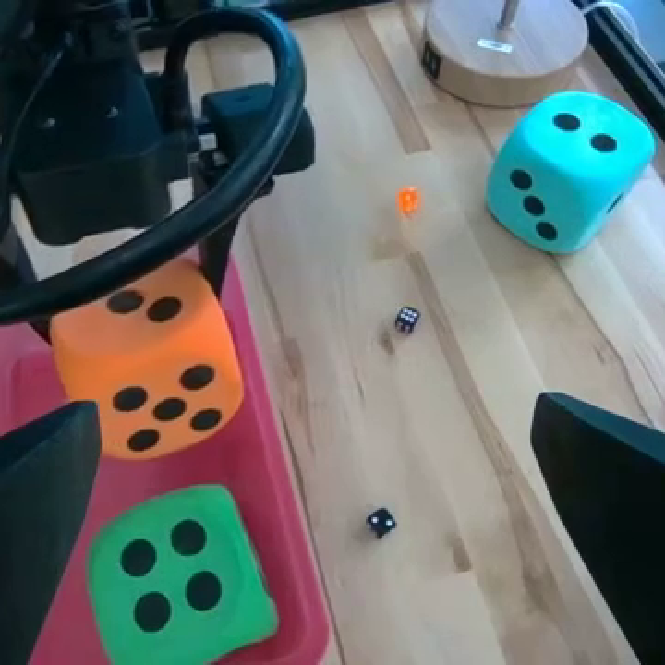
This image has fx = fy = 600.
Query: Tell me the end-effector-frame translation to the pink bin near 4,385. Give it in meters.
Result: left by 0.199 meters; down by 0.127 meters; forward by 0.284 meters
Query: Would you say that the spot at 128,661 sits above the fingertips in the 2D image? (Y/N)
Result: N
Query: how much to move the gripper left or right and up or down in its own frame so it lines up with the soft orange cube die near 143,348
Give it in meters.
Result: left by 0.069 meters; down by 0.046 meters
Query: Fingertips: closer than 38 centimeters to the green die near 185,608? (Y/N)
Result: Y
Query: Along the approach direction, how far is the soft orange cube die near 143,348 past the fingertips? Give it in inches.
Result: approx. 6.1 inches
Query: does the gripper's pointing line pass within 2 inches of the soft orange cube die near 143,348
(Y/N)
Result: N
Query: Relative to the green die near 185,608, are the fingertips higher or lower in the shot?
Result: higher
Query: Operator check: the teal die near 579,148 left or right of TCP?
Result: right
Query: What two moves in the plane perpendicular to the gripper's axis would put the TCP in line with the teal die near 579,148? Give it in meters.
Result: right by 0.190 meters; up by 0.030 meters
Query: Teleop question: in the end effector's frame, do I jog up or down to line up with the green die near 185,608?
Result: down
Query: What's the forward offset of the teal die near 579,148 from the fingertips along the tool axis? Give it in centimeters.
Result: approx. 31.5 centimeters
